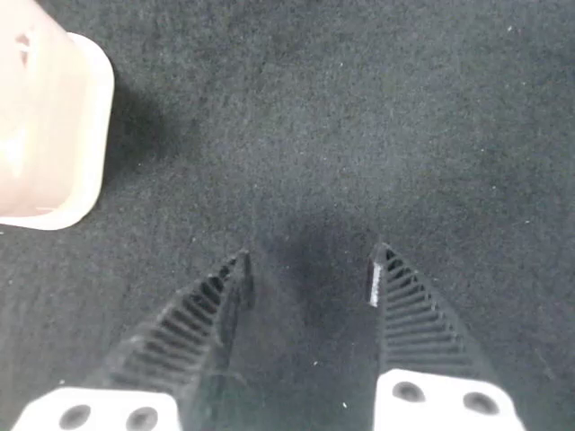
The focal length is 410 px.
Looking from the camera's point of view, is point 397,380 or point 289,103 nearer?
point 397,380

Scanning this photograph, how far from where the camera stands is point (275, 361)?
16.3 cm

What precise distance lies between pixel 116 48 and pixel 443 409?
0.17m

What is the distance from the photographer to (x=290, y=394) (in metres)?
0.16

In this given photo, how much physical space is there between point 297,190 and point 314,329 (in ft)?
0.18

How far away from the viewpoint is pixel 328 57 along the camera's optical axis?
16.2 centimetres

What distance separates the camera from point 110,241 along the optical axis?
0.17 meters

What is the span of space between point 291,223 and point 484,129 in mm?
84

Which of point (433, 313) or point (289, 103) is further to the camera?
point (289, 103)

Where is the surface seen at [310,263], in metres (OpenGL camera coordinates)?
(0.011, -0.022, -0.163)

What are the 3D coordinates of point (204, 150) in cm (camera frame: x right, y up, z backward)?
(-3.2, 2.4, -16.5)

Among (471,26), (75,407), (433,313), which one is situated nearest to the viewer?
(75,407)

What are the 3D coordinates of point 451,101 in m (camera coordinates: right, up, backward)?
(0.066, 0.042, -0.160)

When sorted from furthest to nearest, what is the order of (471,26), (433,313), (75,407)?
1. (471,26)
2. (433,313)
3. (75,407)

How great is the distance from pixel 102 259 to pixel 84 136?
0.160 ft

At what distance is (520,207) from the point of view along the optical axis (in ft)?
0.53

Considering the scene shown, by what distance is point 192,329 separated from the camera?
0.323 feet

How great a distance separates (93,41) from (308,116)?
91 millimetres

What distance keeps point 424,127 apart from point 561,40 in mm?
63

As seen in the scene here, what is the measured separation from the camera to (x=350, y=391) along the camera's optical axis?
162 mm

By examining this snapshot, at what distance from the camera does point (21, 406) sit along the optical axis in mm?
164

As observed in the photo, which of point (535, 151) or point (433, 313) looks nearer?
point (433, 313)

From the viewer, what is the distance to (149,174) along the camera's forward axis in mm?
165
